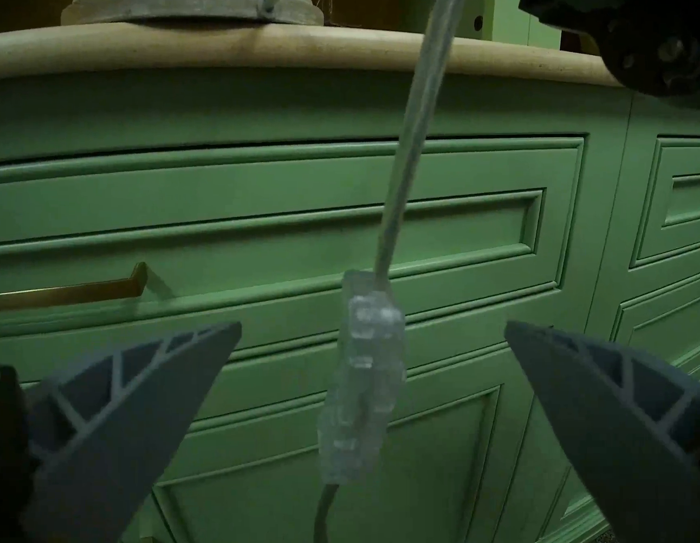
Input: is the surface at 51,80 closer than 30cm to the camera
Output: yes
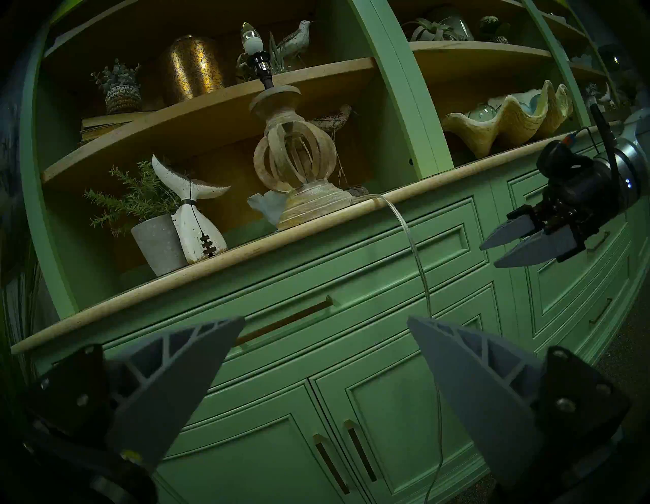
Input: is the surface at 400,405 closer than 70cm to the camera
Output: yes
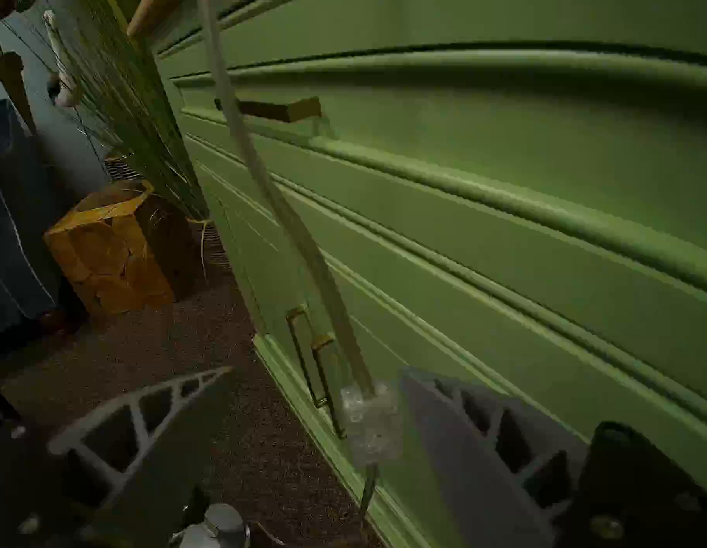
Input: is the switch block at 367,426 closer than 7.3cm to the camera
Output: no
